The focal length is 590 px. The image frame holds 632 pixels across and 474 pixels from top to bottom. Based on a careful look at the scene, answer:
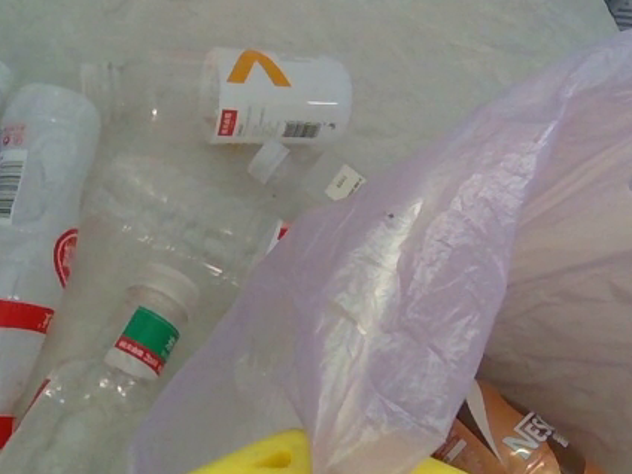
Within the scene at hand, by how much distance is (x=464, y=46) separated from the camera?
0.592 metres

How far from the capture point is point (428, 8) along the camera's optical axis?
1.955 feet

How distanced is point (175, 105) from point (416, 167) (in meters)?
0.378

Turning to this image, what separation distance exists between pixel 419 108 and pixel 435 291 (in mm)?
478

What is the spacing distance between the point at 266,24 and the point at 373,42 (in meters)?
0.105

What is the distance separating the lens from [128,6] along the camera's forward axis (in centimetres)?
46.1

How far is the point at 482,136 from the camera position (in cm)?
9.6

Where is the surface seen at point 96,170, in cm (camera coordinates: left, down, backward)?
(14.9, -4.5, -39.7)

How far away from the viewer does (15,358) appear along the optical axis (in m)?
0.308

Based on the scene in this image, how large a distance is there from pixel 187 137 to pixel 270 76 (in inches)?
3.21

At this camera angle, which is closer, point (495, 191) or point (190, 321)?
point (495, 191)

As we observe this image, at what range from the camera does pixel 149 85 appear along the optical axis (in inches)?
17.32

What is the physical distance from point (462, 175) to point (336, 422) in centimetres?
4.3

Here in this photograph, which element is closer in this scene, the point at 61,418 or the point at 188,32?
the point at 61,418

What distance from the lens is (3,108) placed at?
13.82 inches

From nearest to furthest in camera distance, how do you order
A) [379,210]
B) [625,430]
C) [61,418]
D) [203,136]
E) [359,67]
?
1. [379,210]
2. [625,430]
3. [61,418]
4. [203,136]
5. [359,67]

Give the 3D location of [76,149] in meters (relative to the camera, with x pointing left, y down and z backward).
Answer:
(0.139, -0.051, -0.341)

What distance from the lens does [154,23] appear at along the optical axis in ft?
1.522

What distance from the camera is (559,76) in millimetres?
111

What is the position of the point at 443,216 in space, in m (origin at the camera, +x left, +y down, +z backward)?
(-0.019, -0.003, -0.086)

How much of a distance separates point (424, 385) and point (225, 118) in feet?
1.127

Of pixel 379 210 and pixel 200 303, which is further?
pixel 200 303

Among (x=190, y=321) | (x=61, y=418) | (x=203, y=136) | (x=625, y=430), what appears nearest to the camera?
(x=625, y=430)
